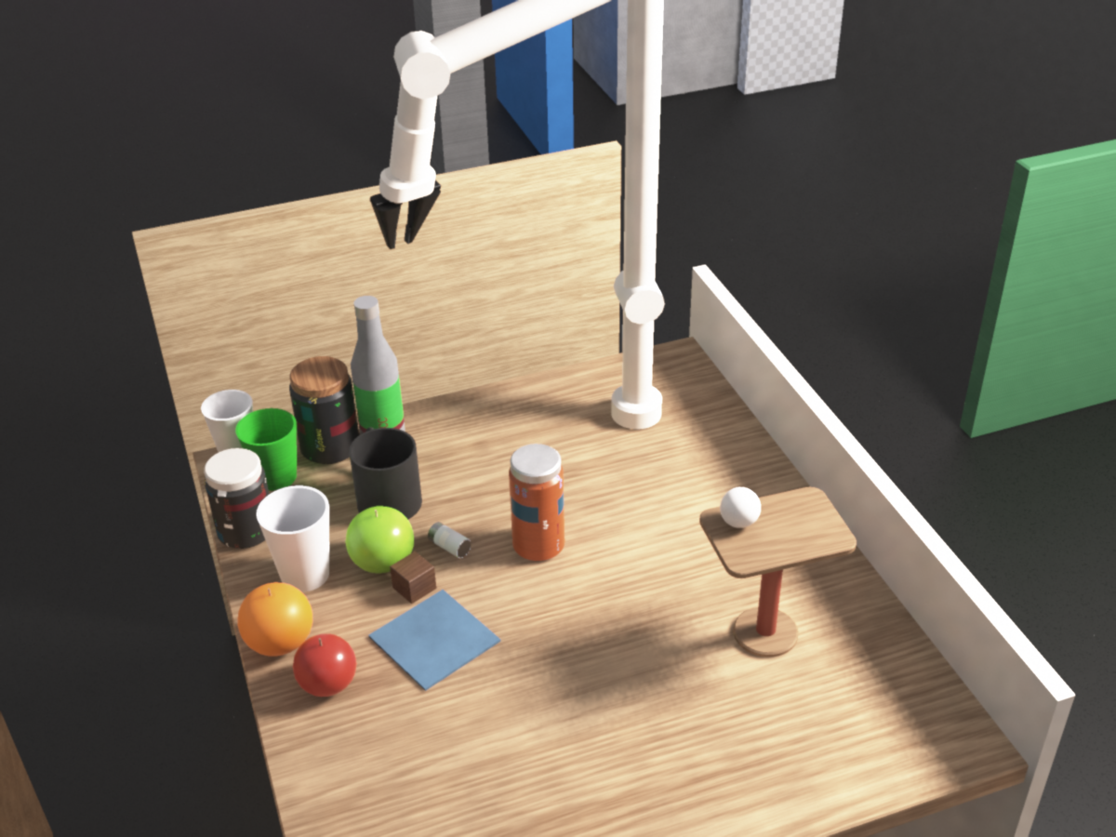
will need to grip the mug at x=388, y=482, how wide is it
Use feet. Format: JSON
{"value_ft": 0.3}

Find the real distance, not the image one, between the cup at x=300, y=548 and the ball at x=739, y=507. Use feet. Format: JSON
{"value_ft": 1.7}

